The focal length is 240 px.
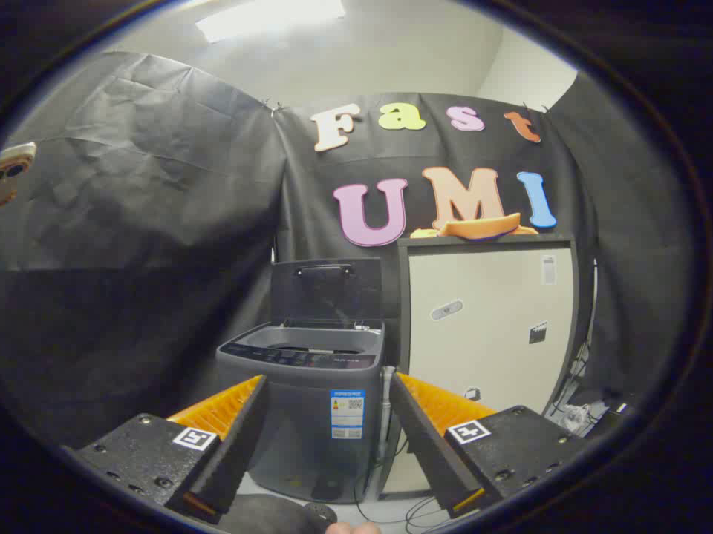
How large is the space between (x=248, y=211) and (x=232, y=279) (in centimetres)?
27.4

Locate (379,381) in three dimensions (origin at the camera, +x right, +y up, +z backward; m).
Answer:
(0.051, -0.257, -0.429)

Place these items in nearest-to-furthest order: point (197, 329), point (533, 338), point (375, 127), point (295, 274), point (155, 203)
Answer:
point (533, 338) < point (155, 203) < point (197, 329) < point (295, 274) < point (375, 127)

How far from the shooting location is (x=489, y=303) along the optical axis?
0.37 meters

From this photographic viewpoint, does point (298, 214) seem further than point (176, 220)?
Yes

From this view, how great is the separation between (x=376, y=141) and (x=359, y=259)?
0.67m

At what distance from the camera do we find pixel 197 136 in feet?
1.79

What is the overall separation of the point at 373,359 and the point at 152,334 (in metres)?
0.53

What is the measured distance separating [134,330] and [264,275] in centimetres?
52.8

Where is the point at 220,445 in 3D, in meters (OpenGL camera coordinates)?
(-0.048, -0.075, -0.054)

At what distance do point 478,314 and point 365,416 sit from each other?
0.31 m

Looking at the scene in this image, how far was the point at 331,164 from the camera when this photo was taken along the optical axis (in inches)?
38.45

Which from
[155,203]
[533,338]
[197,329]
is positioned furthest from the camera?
[197,329]

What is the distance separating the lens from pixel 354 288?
701 millimetres

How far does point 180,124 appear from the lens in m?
0.47

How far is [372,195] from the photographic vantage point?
0.95 m

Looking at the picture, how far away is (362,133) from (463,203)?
1.864 ft

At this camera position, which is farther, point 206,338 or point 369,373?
point 206,338

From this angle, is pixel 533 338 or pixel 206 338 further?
pixel 206 338

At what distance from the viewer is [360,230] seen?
3.190 ft

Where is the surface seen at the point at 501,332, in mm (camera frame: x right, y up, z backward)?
(260, -127, -360)

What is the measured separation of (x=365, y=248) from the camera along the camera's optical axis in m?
0.97

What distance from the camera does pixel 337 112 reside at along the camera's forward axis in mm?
958
